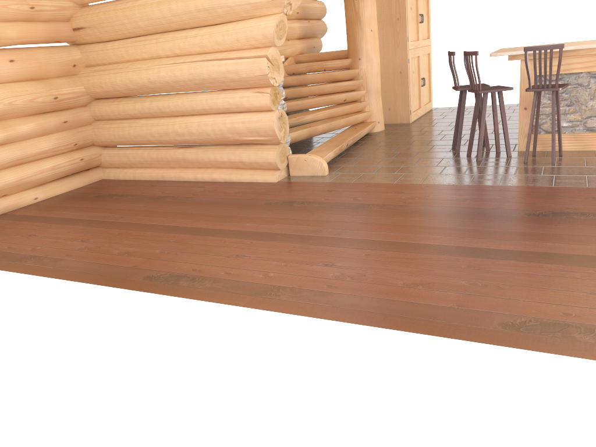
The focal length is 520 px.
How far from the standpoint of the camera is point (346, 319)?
10.3 feet

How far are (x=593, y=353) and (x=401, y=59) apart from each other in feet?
25.6

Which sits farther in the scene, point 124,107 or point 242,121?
point 124,107

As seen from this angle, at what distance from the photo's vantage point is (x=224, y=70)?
6.31 meters

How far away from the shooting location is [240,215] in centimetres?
540

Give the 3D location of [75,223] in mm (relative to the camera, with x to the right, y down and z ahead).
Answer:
(-2487, -3, 5781)

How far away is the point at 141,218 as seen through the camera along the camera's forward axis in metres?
5.68

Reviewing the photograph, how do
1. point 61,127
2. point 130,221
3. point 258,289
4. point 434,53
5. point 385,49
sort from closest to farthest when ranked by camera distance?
point 258,289, point 130,221, point 61,127, point 385,49, point 434,53

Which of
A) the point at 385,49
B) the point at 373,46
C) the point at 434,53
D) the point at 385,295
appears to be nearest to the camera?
the point at 385,295

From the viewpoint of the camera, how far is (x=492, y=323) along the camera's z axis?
9.62 ft

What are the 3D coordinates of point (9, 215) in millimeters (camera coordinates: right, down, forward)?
(-3614, -106, 6454)

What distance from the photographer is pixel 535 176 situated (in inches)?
219

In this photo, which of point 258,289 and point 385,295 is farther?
point 258,289

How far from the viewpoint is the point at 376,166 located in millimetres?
6772

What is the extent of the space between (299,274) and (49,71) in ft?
17.4

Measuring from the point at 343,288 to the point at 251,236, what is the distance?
145cm

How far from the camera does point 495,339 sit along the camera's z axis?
2.78 m

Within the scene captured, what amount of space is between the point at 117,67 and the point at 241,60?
207cm

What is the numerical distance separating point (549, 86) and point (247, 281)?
13.8 feet

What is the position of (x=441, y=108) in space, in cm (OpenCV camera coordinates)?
(310, -248, 1115)

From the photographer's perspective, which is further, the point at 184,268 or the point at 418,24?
the point at 418,24

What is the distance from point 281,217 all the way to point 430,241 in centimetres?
162

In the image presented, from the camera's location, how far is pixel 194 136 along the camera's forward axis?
6915mm
